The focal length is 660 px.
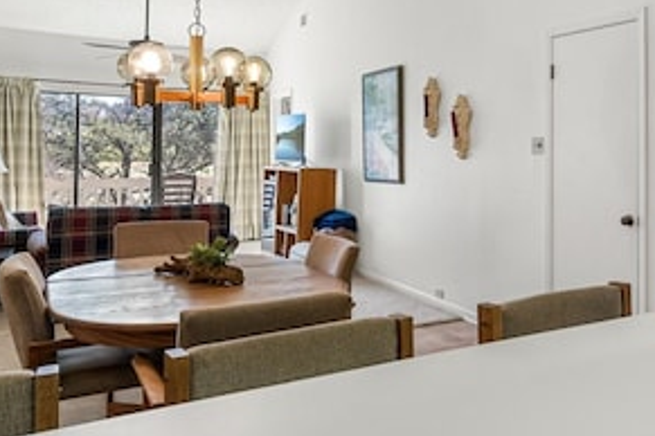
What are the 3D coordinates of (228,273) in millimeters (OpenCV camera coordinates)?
(-389, 220, 3025)

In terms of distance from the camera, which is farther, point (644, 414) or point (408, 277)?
point (408, 277)

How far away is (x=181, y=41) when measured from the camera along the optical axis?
8.76 metres

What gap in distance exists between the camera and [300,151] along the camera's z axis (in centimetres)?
787

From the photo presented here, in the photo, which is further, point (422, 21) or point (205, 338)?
point (422, 21)

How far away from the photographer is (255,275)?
128 inches

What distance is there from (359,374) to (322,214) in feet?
18.7

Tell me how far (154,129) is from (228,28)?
66.9 inches

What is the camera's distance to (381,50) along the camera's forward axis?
5858mm

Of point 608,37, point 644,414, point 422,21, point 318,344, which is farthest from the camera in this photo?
point 422,21

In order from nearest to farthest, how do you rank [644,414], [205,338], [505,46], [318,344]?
[644,414], [318,344], [205,338], [505,46]

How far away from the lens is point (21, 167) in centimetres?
877

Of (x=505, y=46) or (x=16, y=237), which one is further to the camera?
(x=16, y=237)

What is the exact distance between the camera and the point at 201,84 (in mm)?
4144

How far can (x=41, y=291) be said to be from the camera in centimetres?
290

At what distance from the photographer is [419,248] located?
17.6ft

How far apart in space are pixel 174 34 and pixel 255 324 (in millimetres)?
7281

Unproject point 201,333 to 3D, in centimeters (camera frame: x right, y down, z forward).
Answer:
(-30, 28, 183)

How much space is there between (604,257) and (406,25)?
2.83 meters

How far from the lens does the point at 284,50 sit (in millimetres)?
8709

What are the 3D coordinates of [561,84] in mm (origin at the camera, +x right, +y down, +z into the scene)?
(1368, -783, 3625)

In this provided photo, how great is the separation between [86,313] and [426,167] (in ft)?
10.3

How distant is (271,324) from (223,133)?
7887 millimetres
